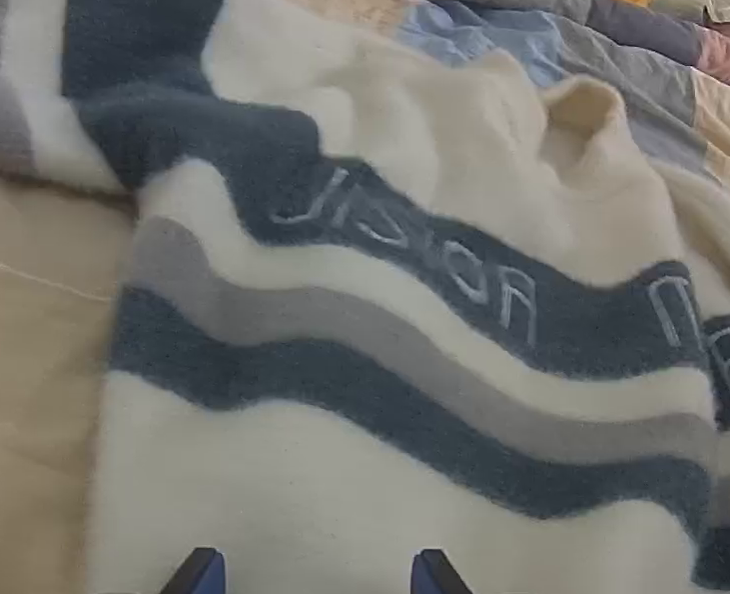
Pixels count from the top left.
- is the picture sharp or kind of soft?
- it's kind of soft and a bit blurry, so the fine knit texture doesn't show well.
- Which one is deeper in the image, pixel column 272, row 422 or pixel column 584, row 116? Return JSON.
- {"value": "pixel column 584, row 116"}
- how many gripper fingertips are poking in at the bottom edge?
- two fingertips
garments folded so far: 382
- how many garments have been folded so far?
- 382 garments have been folded so far.
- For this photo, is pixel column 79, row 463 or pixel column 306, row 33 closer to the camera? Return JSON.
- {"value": "pixel column 79, row 463"}
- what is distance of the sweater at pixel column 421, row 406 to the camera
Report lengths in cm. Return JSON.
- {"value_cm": 23.8}
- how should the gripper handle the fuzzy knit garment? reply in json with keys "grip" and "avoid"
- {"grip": "pinch a fold of the fabric gently", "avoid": "snagging or stretching the knit"}
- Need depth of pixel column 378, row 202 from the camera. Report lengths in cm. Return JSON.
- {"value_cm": 34.2}
